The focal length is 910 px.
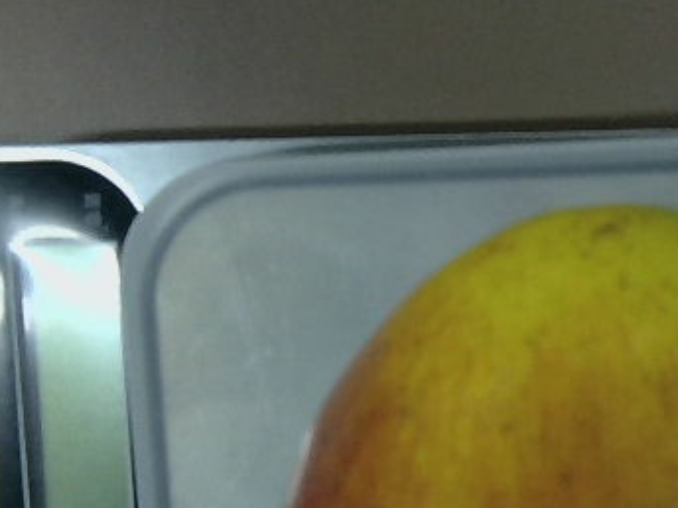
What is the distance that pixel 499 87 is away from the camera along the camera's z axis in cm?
17.5

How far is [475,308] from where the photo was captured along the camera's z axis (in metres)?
0.11

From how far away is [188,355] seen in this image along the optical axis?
15.4cm

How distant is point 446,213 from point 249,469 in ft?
0.18

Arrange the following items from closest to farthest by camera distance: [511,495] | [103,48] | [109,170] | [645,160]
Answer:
1. [511,495]
2. [645,160]
3. [109,170]
4. [103,48]

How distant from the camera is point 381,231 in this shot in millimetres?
146

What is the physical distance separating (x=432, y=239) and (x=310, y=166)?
0.074ft

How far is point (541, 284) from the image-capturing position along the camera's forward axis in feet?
0.35

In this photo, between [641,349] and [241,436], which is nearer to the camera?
[641,349]

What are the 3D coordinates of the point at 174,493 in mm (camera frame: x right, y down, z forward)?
(-28, 41, 157)

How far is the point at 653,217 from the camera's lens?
12.7cm

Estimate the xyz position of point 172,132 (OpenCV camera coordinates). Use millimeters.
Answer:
(-33, -24, 188)

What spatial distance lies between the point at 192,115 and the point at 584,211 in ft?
0.29

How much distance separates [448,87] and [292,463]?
3.04 inches

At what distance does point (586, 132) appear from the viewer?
17.3 cm

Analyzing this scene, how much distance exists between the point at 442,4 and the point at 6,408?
0.11 metres

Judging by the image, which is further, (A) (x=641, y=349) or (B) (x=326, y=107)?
(B) (x=326, y=107)

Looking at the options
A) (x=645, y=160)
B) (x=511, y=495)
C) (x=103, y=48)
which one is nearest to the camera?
(x=511, y=495)

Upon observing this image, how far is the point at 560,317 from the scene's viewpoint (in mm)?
102

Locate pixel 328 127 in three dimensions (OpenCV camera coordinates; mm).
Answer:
(-2, -25, 182)

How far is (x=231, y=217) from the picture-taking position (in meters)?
0.15

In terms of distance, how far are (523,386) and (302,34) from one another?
10.6cm

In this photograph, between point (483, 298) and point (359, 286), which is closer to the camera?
point (483, 298)
